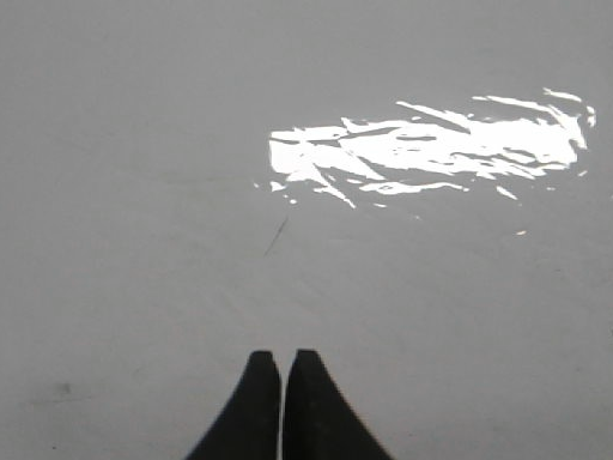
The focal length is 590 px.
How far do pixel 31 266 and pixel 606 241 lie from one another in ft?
0.687

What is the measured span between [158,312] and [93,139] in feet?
0.241

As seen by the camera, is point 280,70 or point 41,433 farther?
point 280,70

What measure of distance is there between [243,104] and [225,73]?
0.054 feet

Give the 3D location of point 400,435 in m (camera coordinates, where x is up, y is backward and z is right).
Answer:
(-0.067, -0.195, 0.030)

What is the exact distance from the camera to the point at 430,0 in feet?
0.860

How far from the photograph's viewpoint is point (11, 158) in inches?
8.60

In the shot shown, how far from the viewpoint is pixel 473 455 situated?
0.637ft

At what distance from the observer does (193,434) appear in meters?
0.189

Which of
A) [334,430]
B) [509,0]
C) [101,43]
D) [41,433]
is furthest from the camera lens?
[509,0]

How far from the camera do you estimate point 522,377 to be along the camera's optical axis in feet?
0.673

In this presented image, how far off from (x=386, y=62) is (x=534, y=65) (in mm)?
63

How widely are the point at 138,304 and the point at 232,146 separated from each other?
2.77 inches

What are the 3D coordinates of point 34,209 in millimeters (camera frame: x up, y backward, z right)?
(8, -212, -99)

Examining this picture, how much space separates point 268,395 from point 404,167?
0.506ft

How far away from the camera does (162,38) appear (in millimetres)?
244

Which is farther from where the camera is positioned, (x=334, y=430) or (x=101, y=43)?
(x=101, y=43)

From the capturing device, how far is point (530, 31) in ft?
0.853

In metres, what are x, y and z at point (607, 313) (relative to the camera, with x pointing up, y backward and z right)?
(-0.030, -0.216, 0.107)

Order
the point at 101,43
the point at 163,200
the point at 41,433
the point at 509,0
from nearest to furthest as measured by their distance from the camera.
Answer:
1. the point at 41,433
2. the point at 163,200
3. the point at 101,43
4. the point at 509,0

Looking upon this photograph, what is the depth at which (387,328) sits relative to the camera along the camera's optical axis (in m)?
0.208

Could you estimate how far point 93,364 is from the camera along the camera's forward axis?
0.636ft

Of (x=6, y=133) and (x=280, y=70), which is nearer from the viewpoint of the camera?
(x=6, y=133)
